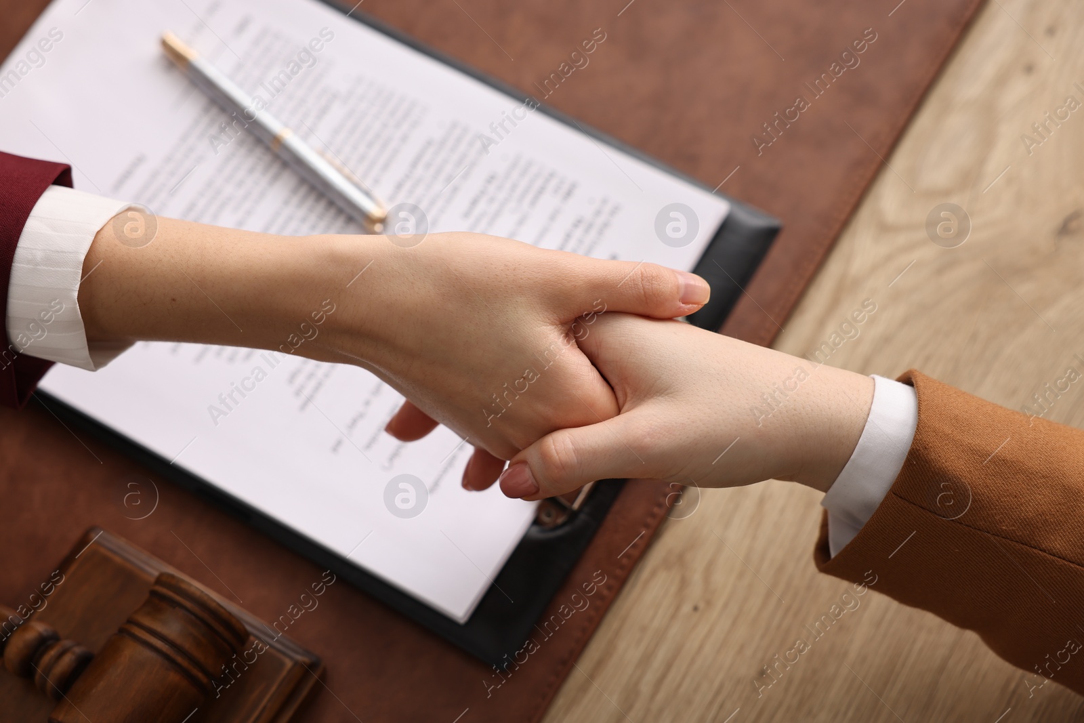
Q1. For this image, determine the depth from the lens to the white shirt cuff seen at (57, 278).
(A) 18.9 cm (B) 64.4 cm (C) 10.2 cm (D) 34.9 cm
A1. D

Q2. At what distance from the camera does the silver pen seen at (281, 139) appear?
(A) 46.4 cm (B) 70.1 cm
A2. A

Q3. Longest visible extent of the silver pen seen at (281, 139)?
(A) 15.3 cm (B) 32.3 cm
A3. A

